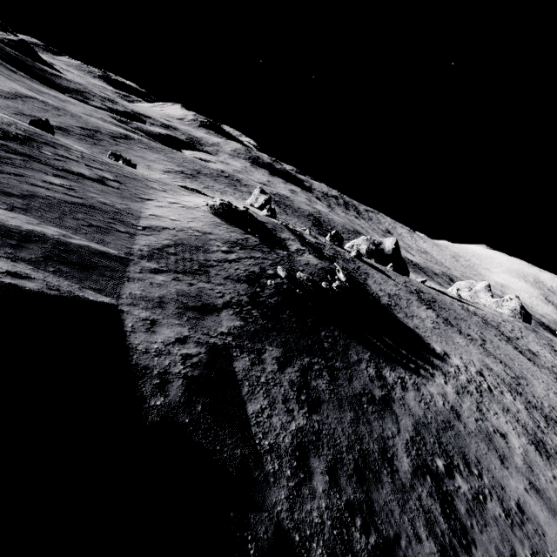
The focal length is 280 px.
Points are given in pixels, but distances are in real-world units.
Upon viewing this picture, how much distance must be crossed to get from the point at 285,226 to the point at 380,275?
1687 centimetres

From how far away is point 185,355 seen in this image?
8273 millimetres

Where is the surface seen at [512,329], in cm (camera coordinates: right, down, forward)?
(4400, 959, 5244)

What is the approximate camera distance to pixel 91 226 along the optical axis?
12164mm

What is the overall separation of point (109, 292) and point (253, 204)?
181 ft

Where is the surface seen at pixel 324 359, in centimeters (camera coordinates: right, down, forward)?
(224, 398, 1363)

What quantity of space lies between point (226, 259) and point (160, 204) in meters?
6.64

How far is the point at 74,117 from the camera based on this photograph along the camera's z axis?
62375 millimetres

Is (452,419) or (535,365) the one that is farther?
(535,365)

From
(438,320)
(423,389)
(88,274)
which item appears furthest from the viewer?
(438,320)

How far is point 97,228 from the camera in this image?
12.3 m

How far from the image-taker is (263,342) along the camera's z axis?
472 inches

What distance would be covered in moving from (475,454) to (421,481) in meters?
5.38

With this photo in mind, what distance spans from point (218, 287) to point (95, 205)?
7.32 meters

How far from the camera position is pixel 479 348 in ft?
99.6

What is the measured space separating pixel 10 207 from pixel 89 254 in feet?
10.9

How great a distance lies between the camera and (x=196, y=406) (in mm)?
6805

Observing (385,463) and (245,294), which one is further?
(245,294)

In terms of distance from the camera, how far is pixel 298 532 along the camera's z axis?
19.0 feet

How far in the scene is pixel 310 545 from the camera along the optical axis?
5703mm

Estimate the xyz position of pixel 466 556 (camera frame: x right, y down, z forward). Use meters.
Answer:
(5.33, 7.91, 7.92)

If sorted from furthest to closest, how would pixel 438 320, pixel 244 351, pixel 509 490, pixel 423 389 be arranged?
pixel 438 320
pixel 423 389
pixel 509 490
pixel 244 351

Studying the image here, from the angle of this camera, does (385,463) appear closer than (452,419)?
Yes
